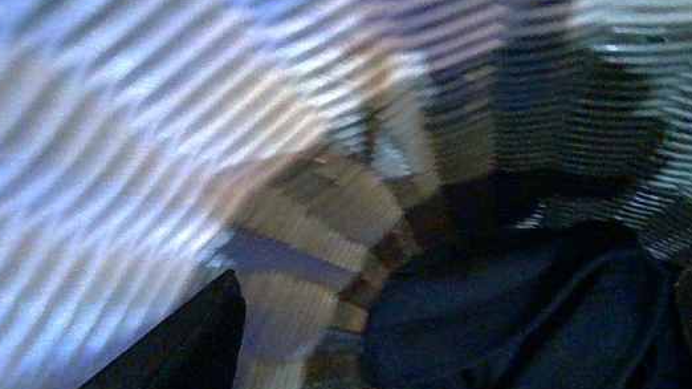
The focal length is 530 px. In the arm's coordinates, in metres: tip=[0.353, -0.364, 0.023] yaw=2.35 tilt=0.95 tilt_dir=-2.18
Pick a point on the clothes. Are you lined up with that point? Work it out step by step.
Clothes: at (550, 352)
Going straight down, the gripper lands at: (509, 350)
Error right in the image ≈ 0.024 m
Error up in the image ≈ -0.001 m
Image right, in the arm's axes = (cos(yaw), sin(yaw)) = (cos(2.35), sin(2.35)) = (-0.703, 0.711)
Image up, in the arm's axes = (-sin(yaw), cos(yaw)) = (-0.711, -0.703)
Move = error right × image right + error up × image up = 0.024 × (-0.703, 0.711) + (-0.001) × (-0.711, -0.703) = (-0.016, 0.018) m
New position = tip + move = (0.353, -0.364) + (-0.016, 0.018) = (0.337, -0.346) m
Length of the move = √((-0.016)² + 0.018²) = 0.024 m
Lined up (within 0.02 m)? 0.024 ≥ 0.02, so no
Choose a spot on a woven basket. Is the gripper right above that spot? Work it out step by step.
Woven basket: at (178, 73)
Going straight down, the gripper lands at: (509, 350)
Error right in the image ≈ -0.068 m
Error up in the image ≈ 0.055 m
Image right, in the arm's axes = (cos(yaw), sin(yaw)) = (cos(2.35), sin(2.35)) = (-0.703, 0.711)
Image up, in the arm's axes = (-sin(yaw), cos(yaw)) = (-0.711, -0.703)
Move = error right × image right + error up × image up = -0.068 × (-0.703, 0.711) + 0.055 × (-0.711, -0.703) = (0.009, -0.087) m
New position = tip + move = (0.353, -0.364) + (0.009, -0.087) = (0.362, -0.451) m
Length of the move = √(0.009² + (-0.087)²) = 0.087 m
Lined up (within 0.02 m)? 0.087 ≥ 0.02, so no
